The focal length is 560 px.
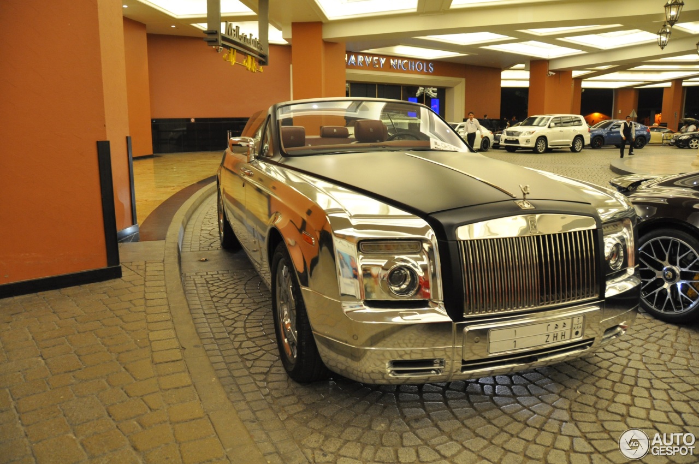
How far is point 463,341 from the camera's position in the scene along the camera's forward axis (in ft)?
8.34

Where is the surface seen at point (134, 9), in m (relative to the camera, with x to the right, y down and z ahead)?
(-6.65, -6.87, 17.16)

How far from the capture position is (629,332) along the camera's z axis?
397cm

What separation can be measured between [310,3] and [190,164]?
599 cm

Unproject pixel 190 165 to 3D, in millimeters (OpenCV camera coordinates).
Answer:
(-4847, -2044, 16984)

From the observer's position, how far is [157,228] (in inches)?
277

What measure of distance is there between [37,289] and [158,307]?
3.79 feet

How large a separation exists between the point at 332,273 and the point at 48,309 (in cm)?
266

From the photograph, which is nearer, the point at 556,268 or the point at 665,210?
the point at 556,268

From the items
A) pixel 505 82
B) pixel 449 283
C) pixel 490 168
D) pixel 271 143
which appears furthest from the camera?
pixel 505 82

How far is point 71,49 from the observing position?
458 cm

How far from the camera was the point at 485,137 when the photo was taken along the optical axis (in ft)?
80.7

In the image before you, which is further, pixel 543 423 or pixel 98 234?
pixel 98 234

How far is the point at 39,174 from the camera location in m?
4.54

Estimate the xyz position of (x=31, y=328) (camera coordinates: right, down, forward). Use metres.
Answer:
(-2.14, 0.65, 3.75)

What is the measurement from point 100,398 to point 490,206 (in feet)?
7.10

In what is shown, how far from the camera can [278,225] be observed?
3.28 metres

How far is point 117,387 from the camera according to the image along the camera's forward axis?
2910 mm

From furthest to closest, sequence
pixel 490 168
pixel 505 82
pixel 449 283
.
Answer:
1. pixel 505 82
2. pixel 490 168
3. pixel 449 283

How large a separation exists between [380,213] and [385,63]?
91.1 ft

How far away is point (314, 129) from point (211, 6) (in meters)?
7.73

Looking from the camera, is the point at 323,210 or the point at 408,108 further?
the point at 408,108

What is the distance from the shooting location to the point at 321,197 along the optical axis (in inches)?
116
